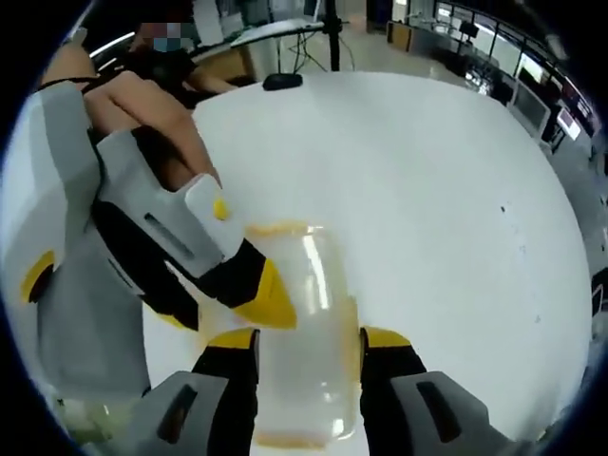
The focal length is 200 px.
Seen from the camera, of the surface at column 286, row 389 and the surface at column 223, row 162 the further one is the surface at column 223, row 162.
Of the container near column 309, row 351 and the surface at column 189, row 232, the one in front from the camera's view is the surface at column 189, row 232.
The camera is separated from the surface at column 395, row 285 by 0.197 m.
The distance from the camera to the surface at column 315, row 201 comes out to 0.248 m.
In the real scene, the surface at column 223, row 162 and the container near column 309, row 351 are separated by 0.295 m, point to point.
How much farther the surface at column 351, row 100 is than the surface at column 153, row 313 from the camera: 0.150 m.
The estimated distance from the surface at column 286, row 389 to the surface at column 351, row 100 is 0.492 m.
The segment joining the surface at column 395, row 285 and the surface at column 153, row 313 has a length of 0.309 m.
